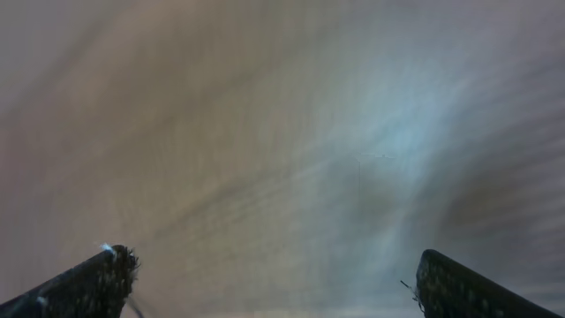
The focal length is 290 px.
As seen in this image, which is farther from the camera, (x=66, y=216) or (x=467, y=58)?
(x=66, y=216)

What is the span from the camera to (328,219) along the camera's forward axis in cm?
23.2

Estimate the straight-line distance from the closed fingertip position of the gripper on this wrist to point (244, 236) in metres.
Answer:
0.182

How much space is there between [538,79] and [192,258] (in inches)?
12.52

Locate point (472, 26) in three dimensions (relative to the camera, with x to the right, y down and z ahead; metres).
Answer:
(0.128, -0.088, 0.189)

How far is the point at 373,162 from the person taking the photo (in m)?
0.217

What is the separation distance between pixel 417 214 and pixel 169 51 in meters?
0.297

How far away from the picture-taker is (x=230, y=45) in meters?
0.281

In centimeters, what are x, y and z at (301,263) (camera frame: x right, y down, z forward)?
(1.8, 9.0, 24.3)

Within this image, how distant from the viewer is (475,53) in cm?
18.8

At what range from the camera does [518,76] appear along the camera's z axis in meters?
0.177

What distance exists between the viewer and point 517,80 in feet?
0.582

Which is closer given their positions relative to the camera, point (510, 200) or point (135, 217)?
point (510, 200)

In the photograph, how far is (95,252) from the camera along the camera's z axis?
37.9 cm

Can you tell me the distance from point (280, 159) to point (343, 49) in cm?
10.5

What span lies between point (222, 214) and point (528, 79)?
25.7 cm

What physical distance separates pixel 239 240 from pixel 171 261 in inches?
3.83

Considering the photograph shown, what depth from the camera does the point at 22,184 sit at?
18.75 inches

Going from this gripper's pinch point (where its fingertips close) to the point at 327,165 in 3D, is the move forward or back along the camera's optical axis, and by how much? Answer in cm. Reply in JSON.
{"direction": "forward", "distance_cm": 13.9}

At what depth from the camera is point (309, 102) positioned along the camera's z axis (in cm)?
24.2

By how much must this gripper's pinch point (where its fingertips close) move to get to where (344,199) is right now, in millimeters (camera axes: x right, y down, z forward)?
(51, -2, 132)

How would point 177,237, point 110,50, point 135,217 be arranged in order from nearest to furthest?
point 177,237 → point 135,217 → point 110,50

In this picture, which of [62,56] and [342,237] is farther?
[62,56]

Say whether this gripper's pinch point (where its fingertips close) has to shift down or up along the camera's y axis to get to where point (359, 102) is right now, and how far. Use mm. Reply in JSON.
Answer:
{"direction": "up", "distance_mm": 78}

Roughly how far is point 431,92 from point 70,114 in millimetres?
463

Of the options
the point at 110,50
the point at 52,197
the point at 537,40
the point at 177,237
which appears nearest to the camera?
the point at 537,40

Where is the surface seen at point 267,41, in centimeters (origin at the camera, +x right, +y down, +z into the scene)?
(-1.2, -10.6, 26.1)
